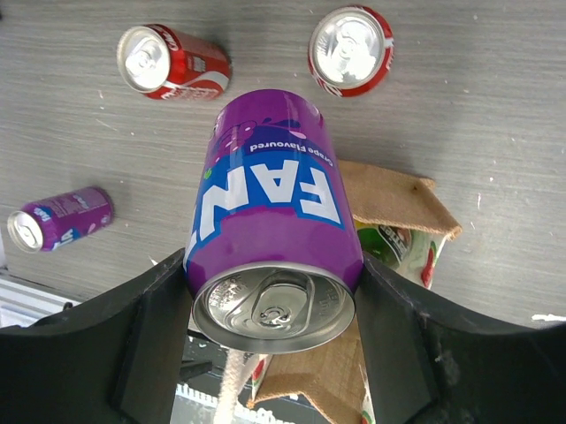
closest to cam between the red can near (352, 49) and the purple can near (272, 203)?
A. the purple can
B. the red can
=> A
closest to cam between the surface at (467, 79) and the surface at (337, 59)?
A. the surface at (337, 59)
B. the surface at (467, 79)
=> A
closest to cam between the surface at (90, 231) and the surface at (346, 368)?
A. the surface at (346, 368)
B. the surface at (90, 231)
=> A
